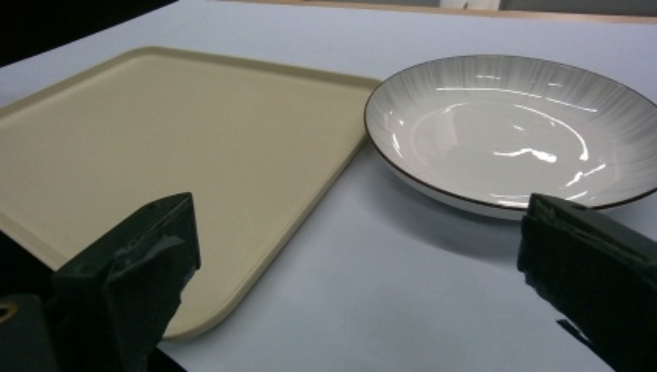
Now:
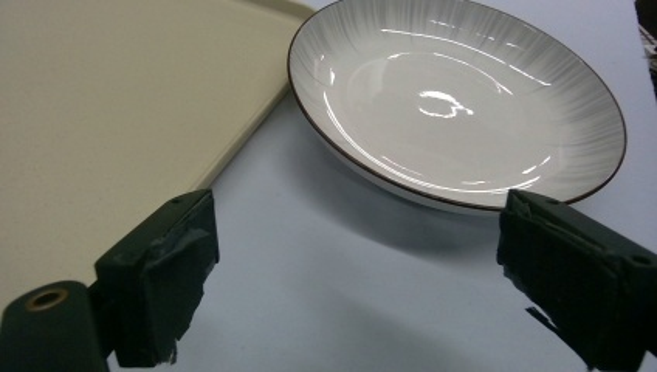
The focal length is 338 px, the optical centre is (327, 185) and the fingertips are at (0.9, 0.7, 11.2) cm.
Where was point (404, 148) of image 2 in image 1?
[466, 175]
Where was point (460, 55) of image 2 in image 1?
[512, 99]
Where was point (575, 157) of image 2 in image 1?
[632, 172]
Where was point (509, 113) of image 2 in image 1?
[563, 141]
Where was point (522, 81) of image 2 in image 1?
[576, 113]
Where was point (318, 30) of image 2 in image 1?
[385, 94]
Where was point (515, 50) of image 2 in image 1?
[564, 89]
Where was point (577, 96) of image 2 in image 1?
[631, 120]
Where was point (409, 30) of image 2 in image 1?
[463, 86]
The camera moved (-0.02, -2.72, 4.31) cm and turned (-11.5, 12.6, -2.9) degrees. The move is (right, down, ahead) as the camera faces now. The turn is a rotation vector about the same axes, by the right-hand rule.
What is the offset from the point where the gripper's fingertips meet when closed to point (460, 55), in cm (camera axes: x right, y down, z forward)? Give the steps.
Match in image 1: (512, 99)
Lens distortion: small
With the camera's turn undone = (512, 99) rotated by (11.5, -12.6, 2.9) degrees = (439, 41)
Parallax in x = 439 − 460 = -21 px
Pixels from centre = 439 − 327 = 112 px
Depth = (focal length × move right − pixels from centre × move ahead) / parallax = (338 × (-0.02) − 112 × 4.31) / (-21) = (-6.76 − 482.72) / (-21) = -489.48 / (-21) = 23.3 cm
Right of the camera = (x − centre x) × depth / focal length = (460 − 327) × 23.3 / 338 = 9.2 cm
Down from the camera = (y − centre y) × depth / focal length = (55 − 185) × 23.3 / 338 = -9.0 cm
Offset = (right, down, depth) − fingertips = (9.2, -9.0, 23.3) − (0.9, 0.7, 11.2) = (8.3, -9.7, 12.1) cm
Is that point where the fingertips would close? no
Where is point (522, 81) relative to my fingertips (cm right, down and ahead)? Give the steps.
Match in image 1: (576, 113)
Lens distortion: small
With the camera's turn undone = (576, 113) rotated by (11.5, -12.6, 2.9) degrees = (491, 62)
Parallax in x = 491 − 522 = -31 px
Pixels from centre = 491 − 327 = 164 px
Depth = (focal length × move right − pixels from centre × move ahead) / parallax = (338 × (-0.02) − 164 × 4.31) / (-31) = (-6.76 − 706.84) / (-31) = -713.6 / (-31) = 23.0 cm
Right of the camera ≈ 13.4 cm
Down from the camera ≈ -7.2 cm
Offset = (right, down, depth) − fingertips = (13.4, -7.2, 23.0) − (0.9, 0.7, 11.2) = (12.5, -7.9, 11.8) cm
Is that point where the fingertips would close? no
